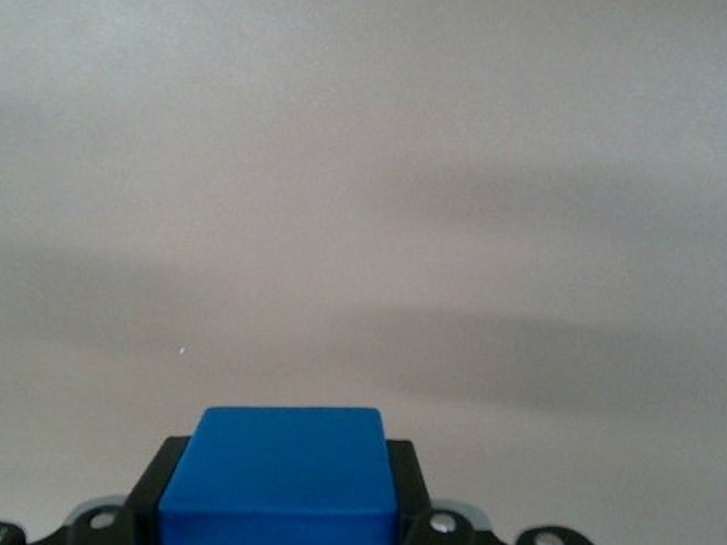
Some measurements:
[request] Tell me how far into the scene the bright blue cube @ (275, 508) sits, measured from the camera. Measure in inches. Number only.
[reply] 4.6
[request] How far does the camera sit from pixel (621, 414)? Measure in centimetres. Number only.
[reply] 37.3
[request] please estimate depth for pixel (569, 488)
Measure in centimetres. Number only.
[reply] 38.9
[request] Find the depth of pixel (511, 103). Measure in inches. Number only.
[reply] 12.6
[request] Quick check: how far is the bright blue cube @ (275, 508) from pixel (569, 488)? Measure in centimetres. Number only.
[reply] 32.4
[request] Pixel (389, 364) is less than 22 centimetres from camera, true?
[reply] No.
